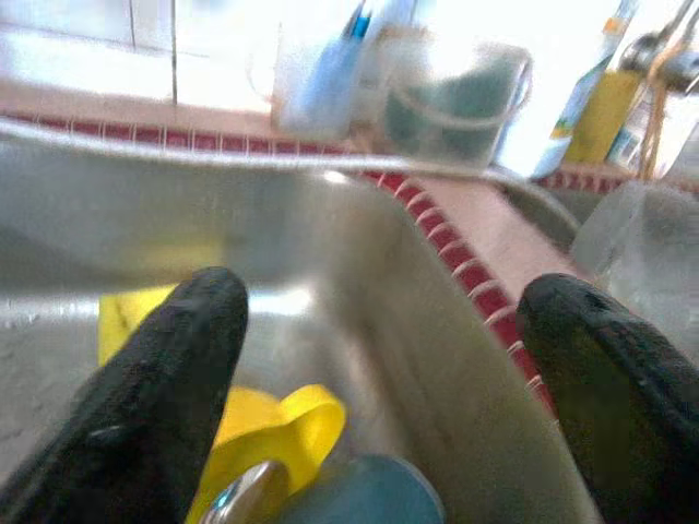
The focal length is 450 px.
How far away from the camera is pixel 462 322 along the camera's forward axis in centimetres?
24.4

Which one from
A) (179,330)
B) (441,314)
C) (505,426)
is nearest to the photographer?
(179,330)

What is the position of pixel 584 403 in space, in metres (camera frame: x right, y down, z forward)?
(0.042, 0.025, 0.078)

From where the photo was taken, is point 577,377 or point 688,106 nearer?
point 577,377

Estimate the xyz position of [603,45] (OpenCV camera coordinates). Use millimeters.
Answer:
(195, -167, 332)

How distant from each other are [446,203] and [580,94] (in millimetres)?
158

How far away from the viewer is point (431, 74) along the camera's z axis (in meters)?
0.302

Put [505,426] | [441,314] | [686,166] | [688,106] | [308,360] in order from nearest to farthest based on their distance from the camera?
[505,426]
[441,314]
[308,360]
[688,106]
[686,166]

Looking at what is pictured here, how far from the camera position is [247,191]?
0.329 meters

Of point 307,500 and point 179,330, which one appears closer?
point 179,330

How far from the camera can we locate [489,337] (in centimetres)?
22.2

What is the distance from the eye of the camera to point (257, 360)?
0.351 metres

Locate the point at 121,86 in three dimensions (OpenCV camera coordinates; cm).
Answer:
(-18.1, -14.1, 34.8)

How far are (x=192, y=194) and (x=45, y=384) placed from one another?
0.548ft

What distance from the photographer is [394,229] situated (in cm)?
31.9

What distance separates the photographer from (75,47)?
0.326 meters

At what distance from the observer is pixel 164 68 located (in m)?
0.349

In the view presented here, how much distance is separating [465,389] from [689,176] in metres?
0.447

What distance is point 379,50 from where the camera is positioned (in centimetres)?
31.6

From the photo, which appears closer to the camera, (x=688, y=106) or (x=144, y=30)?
(x=144, y=30)

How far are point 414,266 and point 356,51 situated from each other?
0.163m

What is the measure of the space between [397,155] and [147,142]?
17.7 centimetres

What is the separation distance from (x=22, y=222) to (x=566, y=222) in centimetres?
42.7
